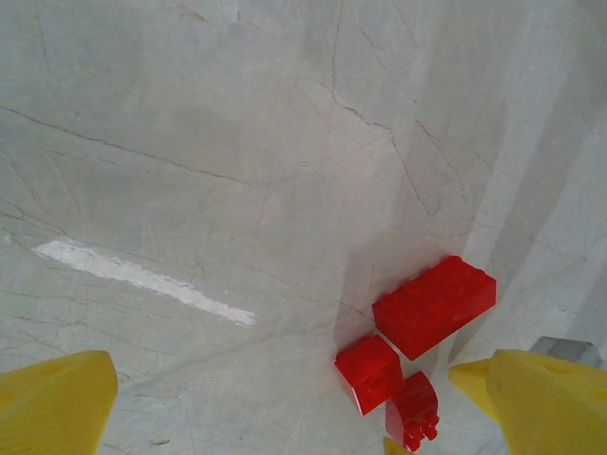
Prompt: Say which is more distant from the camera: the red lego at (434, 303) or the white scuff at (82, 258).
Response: the red lego

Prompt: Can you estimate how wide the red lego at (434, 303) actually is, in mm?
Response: 35 millimeters

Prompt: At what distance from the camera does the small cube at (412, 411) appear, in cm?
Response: 23.5 centimeters

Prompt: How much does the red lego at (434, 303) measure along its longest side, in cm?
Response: 6.7 centimeters

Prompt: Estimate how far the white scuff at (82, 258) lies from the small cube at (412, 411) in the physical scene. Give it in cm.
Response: 21.0 centimeters

